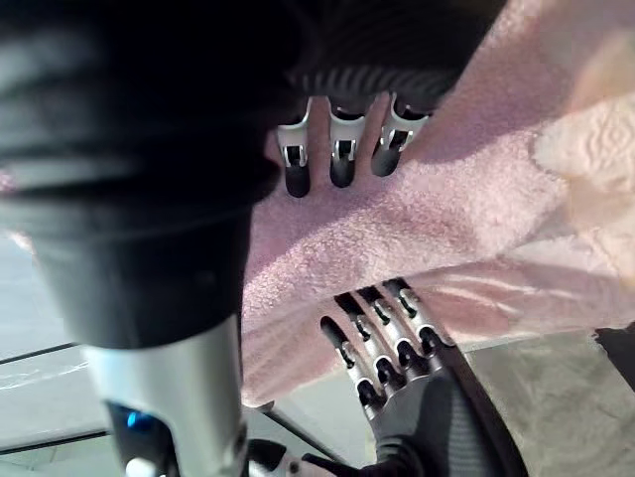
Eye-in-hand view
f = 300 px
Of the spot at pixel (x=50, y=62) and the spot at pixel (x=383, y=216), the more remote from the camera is the spot at pixel (x=383, y=216).
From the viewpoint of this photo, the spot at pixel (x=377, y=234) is seventeen centimetres away.
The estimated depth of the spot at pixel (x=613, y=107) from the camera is sixteen centimetres.
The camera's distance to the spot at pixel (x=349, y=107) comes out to eleven centimetres.
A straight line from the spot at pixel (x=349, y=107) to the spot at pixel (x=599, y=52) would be fourteen centimetres long.
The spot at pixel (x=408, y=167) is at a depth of sixteen centimetres.
